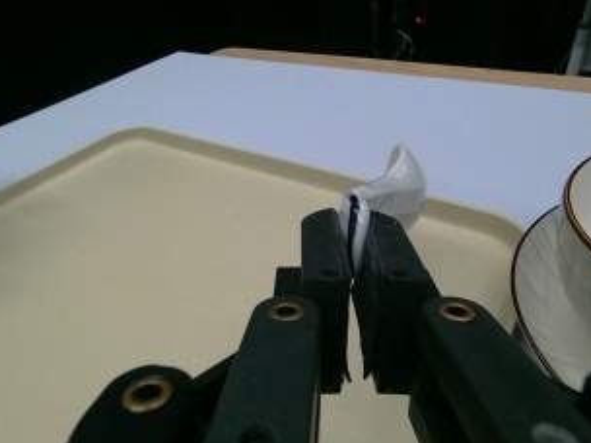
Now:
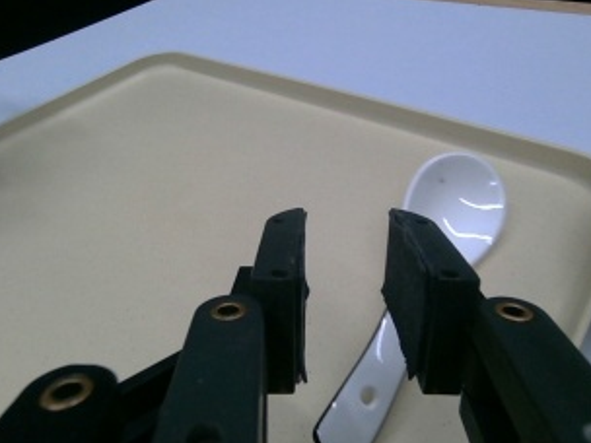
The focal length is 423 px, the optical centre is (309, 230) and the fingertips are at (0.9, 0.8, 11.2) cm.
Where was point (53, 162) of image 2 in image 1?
[30, 236]
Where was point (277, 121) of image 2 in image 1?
[238, 191]
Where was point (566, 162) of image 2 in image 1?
[484, 221]
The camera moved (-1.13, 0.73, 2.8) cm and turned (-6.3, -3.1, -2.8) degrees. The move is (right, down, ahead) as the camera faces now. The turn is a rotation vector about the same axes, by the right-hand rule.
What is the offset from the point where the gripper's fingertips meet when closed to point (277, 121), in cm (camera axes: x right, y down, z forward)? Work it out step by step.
Same point in image 1: (238, 191)
Lens distortion: small
With the camera's turn undone = (238, 191) rotated by (6.3, 3.1, 2.8) degrees = (264, 141)
Shift in y = 141 - 121 = 20 px
Pixels from centre = 141 - 230 = -89 px
Depth = (focal length × move down - pixels from centre × move ahead) / shift = (423 × 0.73 - (-89) × 2.8) / 20 = (308.79 - (-249.2)) / 20 = 557.99 / 20 = 27.9 cm
Right of the camera = (x - centre x) × depth / focal length = (277 - 309) × 27.9 / 423 = -2.1 cm
Down from the camera = (y - centre y) × depth / focal length = (121 - 230) × 27.9 / 423 = -7.2 cm
From the fingertips = (right, down, depth) - fingertips = (-2.1, -7.2, 27.9) - (0.9, 0.8, 11.2) = (-3.0, -8.0, 16.7) cm
Is that point where the fingertips would close? no
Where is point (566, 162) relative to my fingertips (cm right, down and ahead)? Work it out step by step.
Same point in image 1: (484, 221)
Lens distortion: small
With the camera's turn undone = (484, 221) rotated by (6.3, 3.1, 2.8) degrees = (514, 183)
Shift in x = 514 - 566 = -52 px
Pixels from centre = 514 - 309 = 205 px
Depth = (focal length × move right - pixels from centre × move ahead) / shift = (423 × (-1.13) - 205 × 2.8) / (-52) = (-477.99 - 574) / (-52) = -1051.99 / (-52) = 20.2 cm
Right of the camera = (x - centre x) × depth / focal length = (566 - 309) × 20.2 / 423 = 12.3 cm
Down from the camera = (y - centre y) × depth / focal length = (162 - 230) × 20.2 / 423 = -3.2 cm
From the fingertips = (right, down, depth) - fingertips = (12.3, -3.2, 20.2) - (0.9, 0.8, 11.2) = (11.4, -4.0, 9.0) cm
Is that point where the fingertips would close? no
